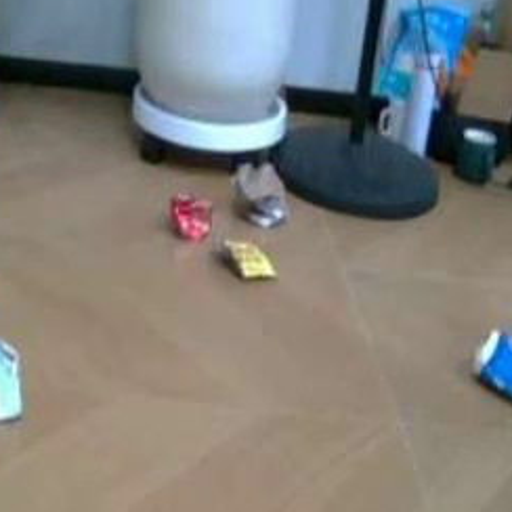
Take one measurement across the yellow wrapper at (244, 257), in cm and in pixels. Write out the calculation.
Real span ≈ 9.8 cm
Edge pixels: (227, 240), (266, 278)
Apparent span = √((266 − 227)² + (278 − 240)²) = 54 px
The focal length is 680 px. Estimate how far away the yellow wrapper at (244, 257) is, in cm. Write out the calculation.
Depth = focal length × real span ÷ apparent span = 680 × 9.8 ÷ 54 = 123.4 cm
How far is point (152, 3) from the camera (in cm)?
158.8
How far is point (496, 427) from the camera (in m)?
1.00
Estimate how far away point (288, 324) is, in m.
1.17
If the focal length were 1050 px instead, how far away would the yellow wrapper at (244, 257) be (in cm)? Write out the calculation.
Depth = focal length × real span ÷ apparent span = 1050 × 9.8 ÷ 54 = 190.6 cm
